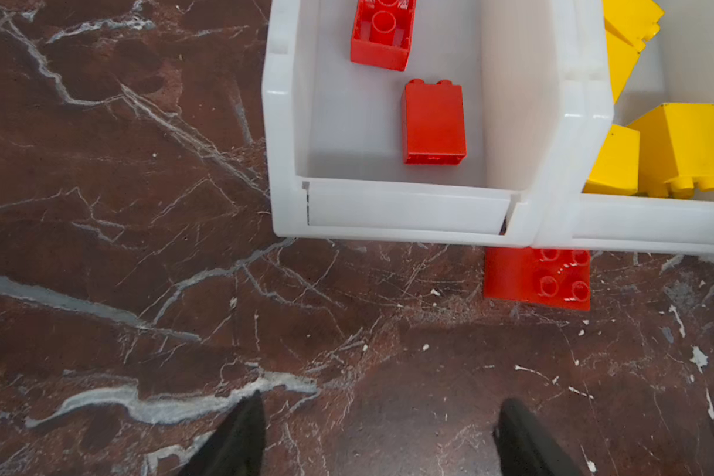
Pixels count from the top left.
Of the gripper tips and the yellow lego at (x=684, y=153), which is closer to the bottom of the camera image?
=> The gripper tips
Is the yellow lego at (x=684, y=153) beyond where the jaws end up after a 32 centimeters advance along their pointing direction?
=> No
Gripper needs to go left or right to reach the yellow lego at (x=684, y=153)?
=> Right
